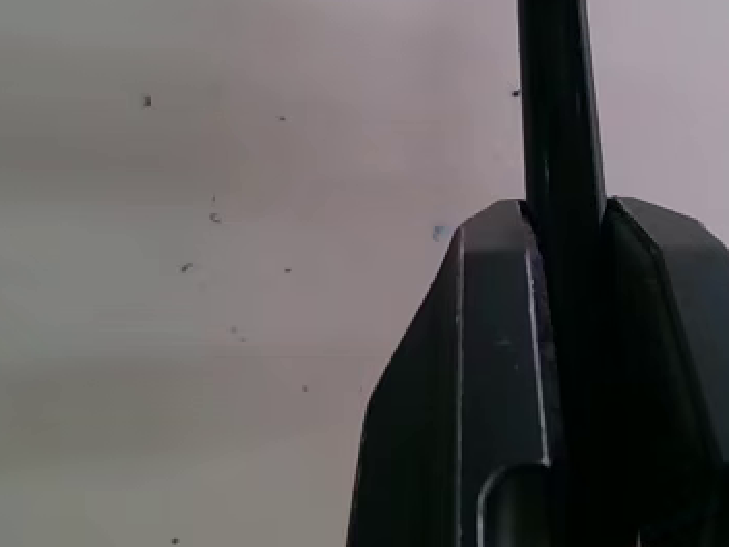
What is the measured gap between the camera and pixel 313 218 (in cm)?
15.3

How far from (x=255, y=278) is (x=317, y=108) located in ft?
0.121

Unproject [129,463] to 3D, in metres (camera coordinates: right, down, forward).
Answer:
(-0.035, 0.028, 0.129)

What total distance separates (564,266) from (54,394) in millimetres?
80

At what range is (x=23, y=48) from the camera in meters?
0.136

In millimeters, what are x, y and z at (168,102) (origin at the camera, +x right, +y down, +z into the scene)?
(-34, -30, 146)

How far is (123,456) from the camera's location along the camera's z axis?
12.9 cm

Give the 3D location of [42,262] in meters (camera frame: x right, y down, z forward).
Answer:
(-0.049, -0.002, 0.130)

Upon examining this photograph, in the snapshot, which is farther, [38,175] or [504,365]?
[38,175]

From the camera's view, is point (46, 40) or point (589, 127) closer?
point (589, 127)

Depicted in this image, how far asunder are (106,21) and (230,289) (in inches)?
2.03

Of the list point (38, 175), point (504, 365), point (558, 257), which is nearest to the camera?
point (504, 365)

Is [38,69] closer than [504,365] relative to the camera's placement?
No

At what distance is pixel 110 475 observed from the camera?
0.128 metres

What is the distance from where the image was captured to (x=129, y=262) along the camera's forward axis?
13.7 cm

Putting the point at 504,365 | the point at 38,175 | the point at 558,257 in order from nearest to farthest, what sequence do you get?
the point at 504,365 < the point at 558,257 < the point at 38,175

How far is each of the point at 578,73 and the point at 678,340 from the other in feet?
0.143

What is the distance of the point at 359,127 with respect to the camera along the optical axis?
0.530 feet

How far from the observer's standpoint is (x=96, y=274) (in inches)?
5.27

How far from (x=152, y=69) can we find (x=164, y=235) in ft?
0.100

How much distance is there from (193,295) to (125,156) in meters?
0.026

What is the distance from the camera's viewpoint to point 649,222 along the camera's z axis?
8.1cm

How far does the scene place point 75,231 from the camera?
134 mm
